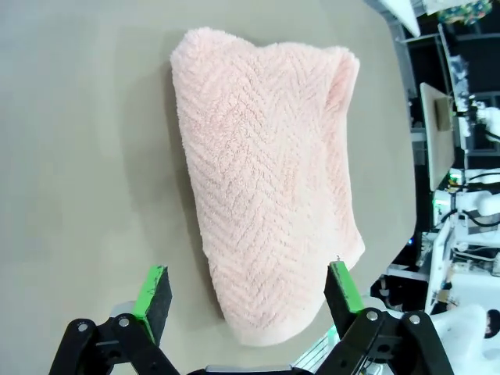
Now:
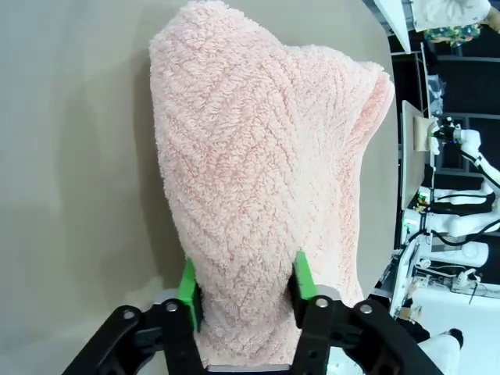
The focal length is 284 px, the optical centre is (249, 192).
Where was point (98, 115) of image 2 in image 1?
[142, 103]
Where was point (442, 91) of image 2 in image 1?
[466, 71]
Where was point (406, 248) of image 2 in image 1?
[441, 231]
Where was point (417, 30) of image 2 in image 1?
[429, 13]
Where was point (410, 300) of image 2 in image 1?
[449, 284]
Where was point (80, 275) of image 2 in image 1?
[133, 203]
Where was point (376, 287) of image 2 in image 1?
[412, 269]
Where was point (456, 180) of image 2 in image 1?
[488, 161]
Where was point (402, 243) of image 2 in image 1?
[435, 224]
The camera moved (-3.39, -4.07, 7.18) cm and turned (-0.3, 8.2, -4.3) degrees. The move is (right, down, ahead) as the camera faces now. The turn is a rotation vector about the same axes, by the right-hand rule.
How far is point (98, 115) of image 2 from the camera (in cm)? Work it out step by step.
In image 1: (142, 103)
Lens distortion: too large to triangulate
Estimated depth: about 11.9 cm
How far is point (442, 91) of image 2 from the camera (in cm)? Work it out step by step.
In image 1: (466, 71)
Lens distortion: too large to triangulate
Estimated depth: about 295.7 cm
